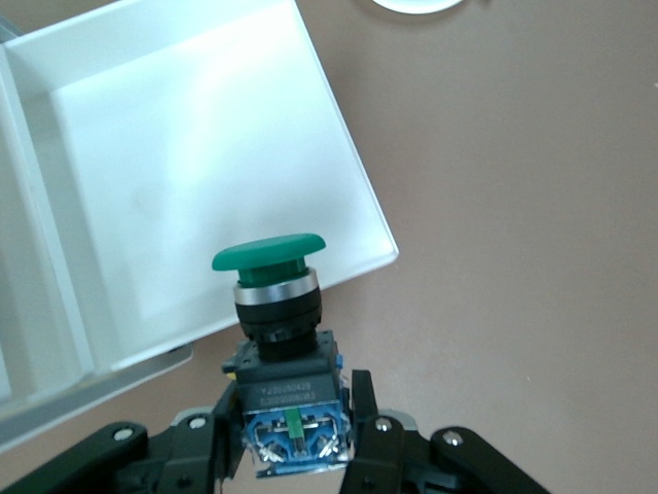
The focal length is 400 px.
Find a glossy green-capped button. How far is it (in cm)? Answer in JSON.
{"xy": [268, 261], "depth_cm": 12.3}
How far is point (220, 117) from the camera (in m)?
0.346
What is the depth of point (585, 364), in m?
0.377
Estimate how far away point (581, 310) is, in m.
0.382
